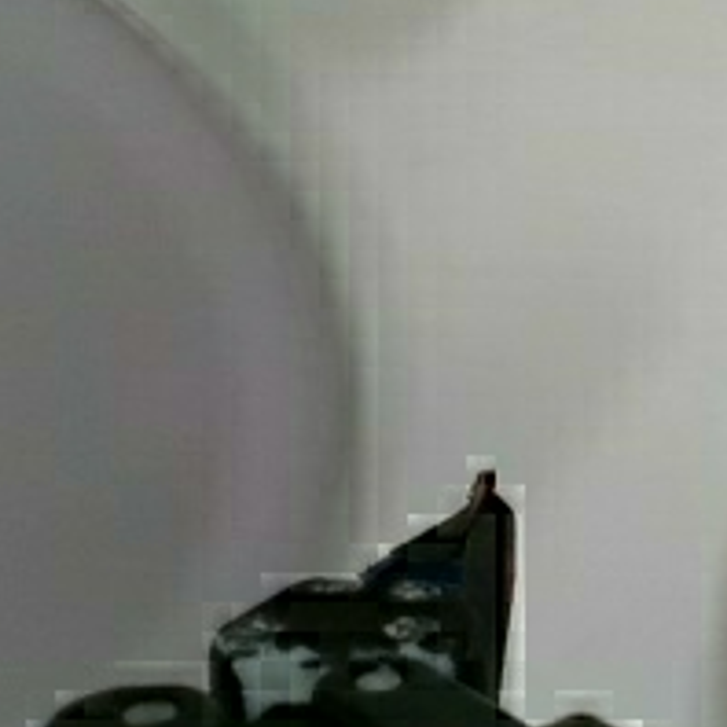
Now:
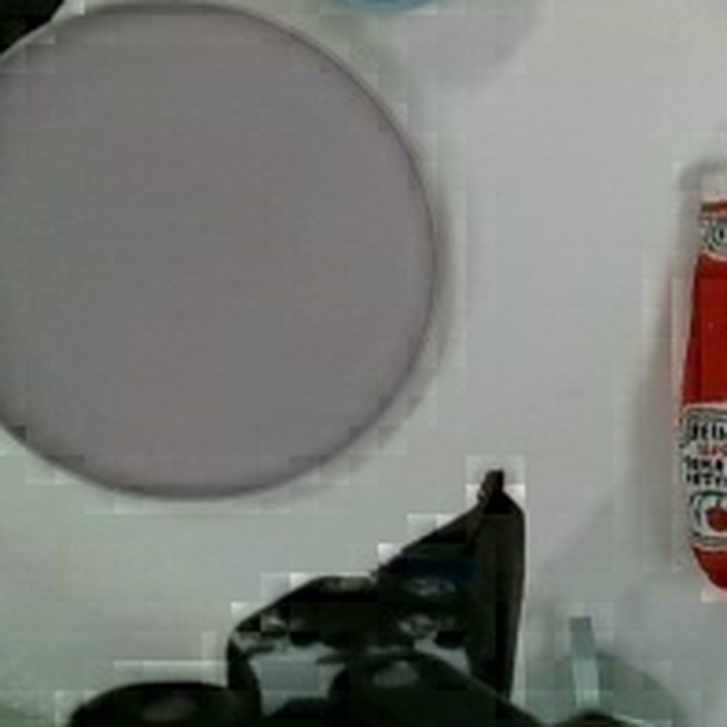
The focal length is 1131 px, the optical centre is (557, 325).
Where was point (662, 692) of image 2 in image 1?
out of view
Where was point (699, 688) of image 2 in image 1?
out of view
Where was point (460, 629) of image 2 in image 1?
on the gripper
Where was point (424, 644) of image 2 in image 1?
on the gripper
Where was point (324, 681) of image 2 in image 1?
on the gripper
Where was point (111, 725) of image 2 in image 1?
on the gripper
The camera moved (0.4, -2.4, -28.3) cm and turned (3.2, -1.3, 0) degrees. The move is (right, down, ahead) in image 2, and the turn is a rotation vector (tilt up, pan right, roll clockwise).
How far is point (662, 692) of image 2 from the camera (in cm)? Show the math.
In image 1: out of view, so can't triangulate
Depth by eye: about 51.8 cm
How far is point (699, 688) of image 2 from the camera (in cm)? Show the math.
In image 1: out of view, so can't triangulate
Depth by eye: about 51.8 cm
